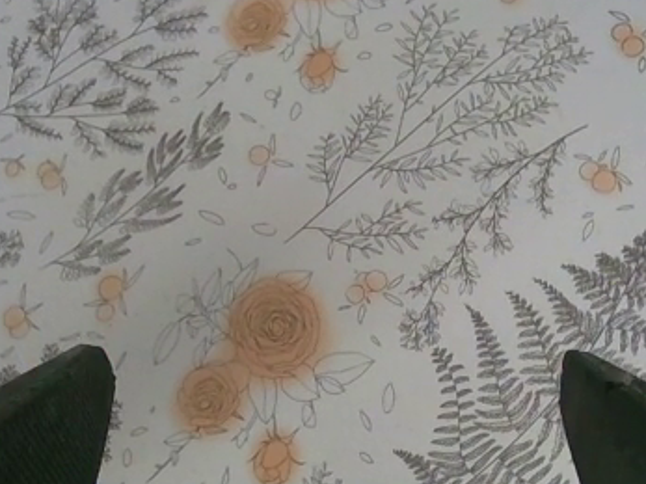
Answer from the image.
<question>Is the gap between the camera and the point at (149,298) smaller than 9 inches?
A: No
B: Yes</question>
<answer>A</answer>
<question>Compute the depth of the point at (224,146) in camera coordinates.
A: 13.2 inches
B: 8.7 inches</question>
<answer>A</answer>
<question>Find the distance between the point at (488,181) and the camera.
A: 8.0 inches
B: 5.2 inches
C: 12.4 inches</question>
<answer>C</answer>
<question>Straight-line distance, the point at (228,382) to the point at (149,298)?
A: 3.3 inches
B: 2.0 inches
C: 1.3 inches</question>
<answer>B</answer>
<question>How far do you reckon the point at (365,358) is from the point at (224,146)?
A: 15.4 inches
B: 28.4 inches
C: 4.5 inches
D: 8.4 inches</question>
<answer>C</answer>
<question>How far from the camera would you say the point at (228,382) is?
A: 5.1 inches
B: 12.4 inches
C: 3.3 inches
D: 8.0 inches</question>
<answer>B</answer>
